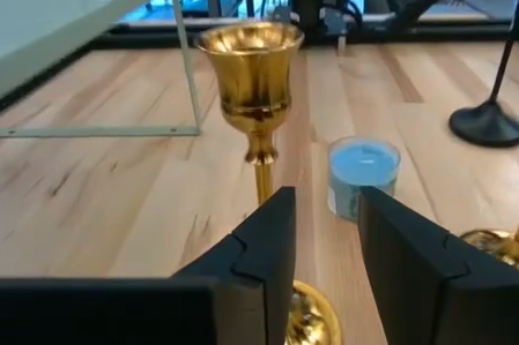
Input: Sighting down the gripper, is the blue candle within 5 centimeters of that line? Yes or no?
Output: No
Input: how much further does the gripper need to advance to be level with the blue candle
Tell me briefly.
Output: 15.2 centimeters or so.
